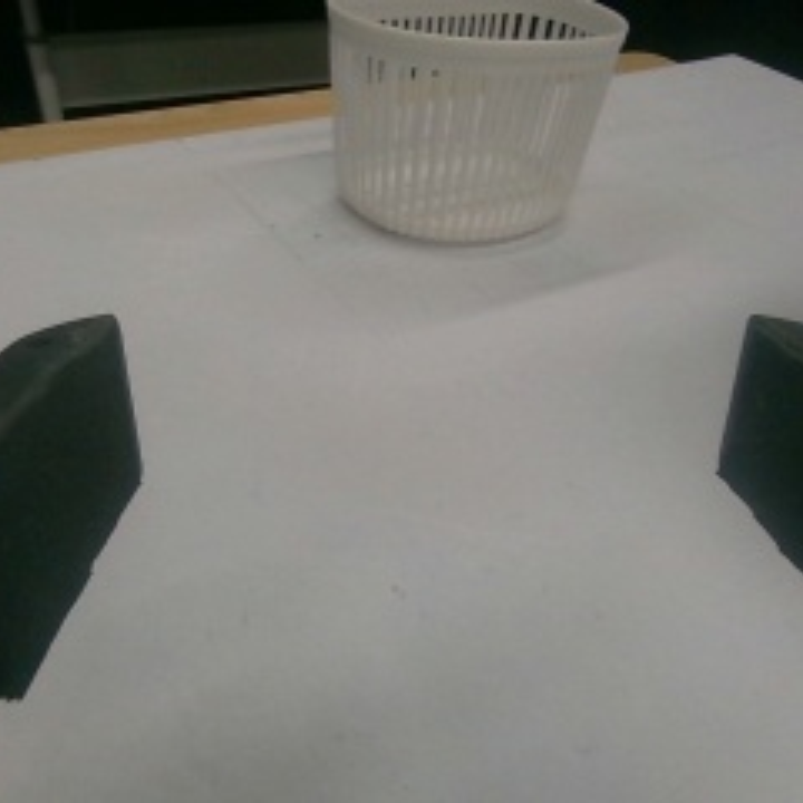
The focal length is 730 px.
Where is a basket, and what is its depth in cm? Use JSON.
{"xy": [470, 78], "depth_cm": 29.7}
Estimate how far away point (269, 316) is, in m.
0.298
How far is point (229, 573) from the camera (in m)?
0.204
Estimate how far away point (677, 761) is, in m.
0.176
